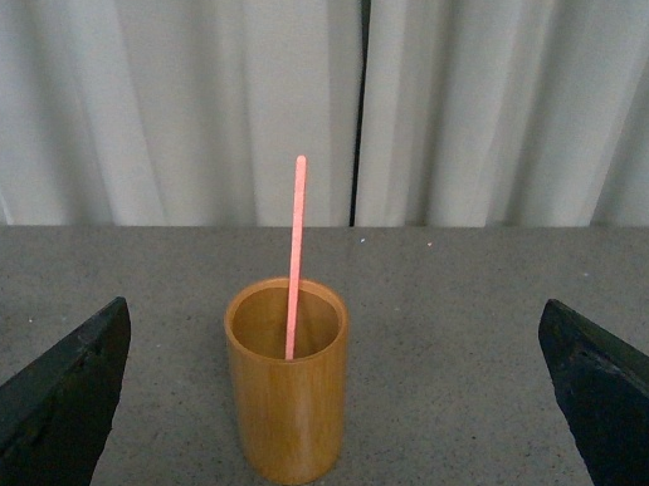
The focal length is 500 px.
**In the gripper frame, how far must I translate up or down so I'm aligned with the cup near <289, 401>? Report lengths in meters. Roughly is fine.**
down 0.19

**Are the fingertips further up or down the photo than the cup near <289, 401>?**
up

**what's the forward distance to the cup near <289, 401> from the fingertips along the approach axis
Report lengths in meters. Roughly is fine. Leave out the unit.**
0.13

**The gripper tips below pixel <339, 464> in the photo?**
no

